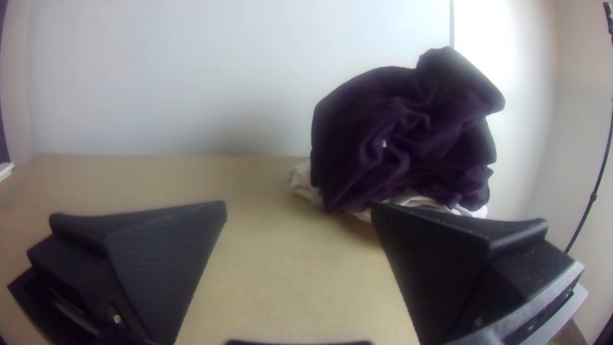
At what distance from the camera does the surface at (218, 196) appear, in inches? Tell me briefly. Answer: The camera is 15.2 inches from the surface at (218, 196).
Farther one, the surface at (273, 236) or the surface at (165, 78)? Tell me briefly. Answer: The surface at (165, 78) lies farther out.
Find the distance between the surface at (473, 77) and the camera. Report lengths in inches. Tell me briefly. Answer: 8.8 inches, roughly.
